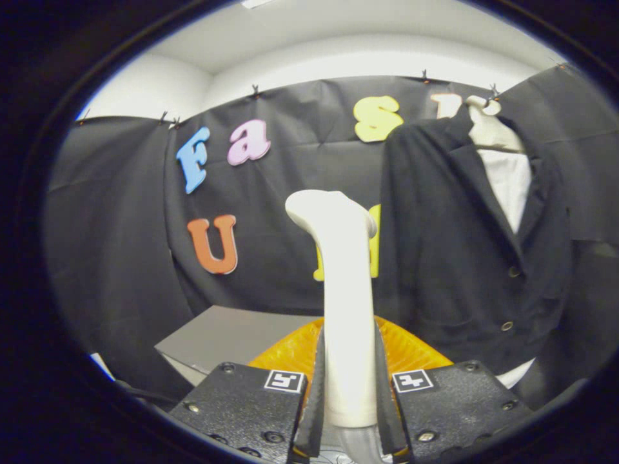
1. the depth at the surface at (243, 354)? Answer in cm. Roughly is fine. Return JSON.
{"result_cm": 35}
2. the depth at the surface at (436, 240)? Answer in cm. Roughly is fine. Return JSON.
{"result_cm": 26}
3. the depth at the surface at (222, 293)? Answer in cm. Roughly is fine. Return JSON.
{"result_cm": 86}
